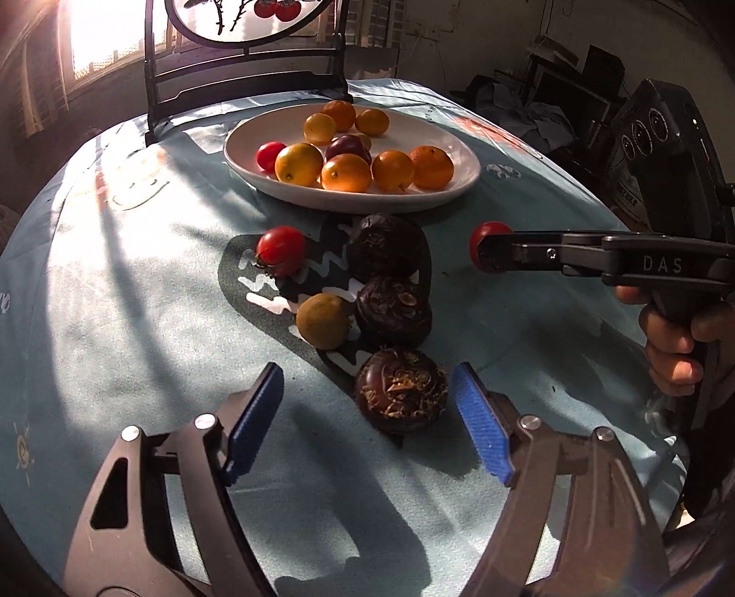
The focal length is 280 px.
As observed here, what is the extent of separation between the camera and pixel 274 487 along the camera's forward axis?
0.319 feet

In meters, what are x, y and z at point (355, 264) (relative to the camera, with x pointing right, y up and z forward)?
(-0.007, 0.016, 0.163)

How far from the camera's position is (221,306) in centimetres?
15.2

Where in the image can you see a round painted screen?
(249, 17)

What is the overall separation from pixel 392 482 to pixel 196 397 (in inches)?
4.05

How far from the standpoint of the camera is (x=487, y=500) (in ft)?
0.33

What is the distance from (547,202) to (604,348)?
0.627ft

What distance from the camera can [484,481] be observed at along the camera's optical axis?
106mm

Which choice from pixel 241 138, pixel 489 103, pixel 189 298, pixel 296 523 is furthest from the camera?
pixel 489 103

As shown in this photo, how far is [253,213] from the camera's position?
0.20 metres

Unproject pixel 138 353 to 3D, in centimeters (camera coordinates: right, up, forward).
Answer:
(-13.3, -3.6, 12.1)

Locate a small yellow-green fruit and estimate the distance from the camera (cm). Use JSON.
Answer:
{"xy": [322, 320], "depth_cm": 13.4}

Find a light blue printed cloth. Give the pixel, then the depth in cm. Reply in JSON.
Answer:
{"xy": [138, 299], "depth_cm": 14.2}

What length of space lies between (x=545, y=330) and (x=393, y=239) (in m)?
0.12

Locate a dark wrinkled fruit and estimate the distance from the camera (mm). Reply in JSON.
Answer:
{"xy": [400, 391], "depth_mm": 113}

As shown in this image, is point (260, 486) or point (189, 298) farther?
point (189, 298)

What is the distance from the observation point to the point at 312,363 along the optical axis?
0.14m

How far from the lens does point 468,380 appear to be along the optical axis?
9.6cm

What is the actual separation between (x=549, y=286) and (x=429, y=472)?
17.0 centimetres

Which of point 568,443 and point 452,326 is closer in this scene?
point 568,443

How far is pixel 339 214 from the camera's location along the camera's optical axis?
212 mm

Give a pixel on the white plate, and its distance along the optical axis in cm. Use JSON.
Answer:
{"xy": [459, 188], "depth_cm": 19.9}
